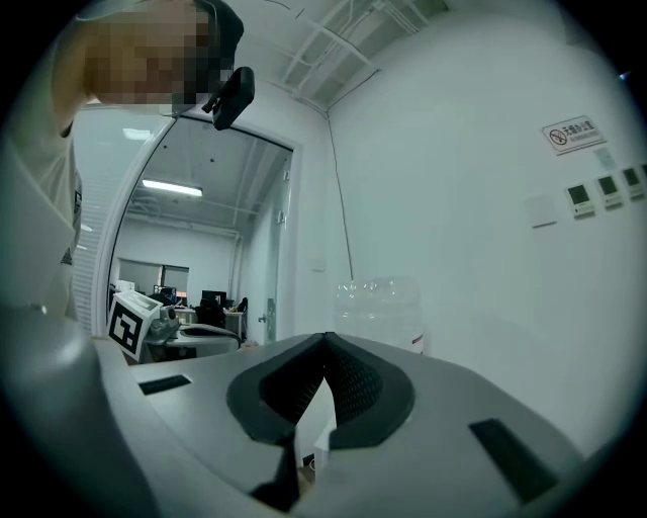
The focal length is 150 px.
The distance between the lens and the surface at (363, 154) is 817 millimeters.
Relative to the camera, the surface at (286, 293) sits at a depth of 791 millimeters.
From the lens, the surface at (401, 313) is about 309 millimeters away.
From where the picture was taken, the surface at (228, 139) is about 1992 millimeters away.
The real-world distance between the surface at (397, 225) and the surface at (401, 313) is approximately 419 millimeters.
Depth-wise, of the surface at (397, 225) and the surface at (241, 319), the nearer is the surface at (397, 225).
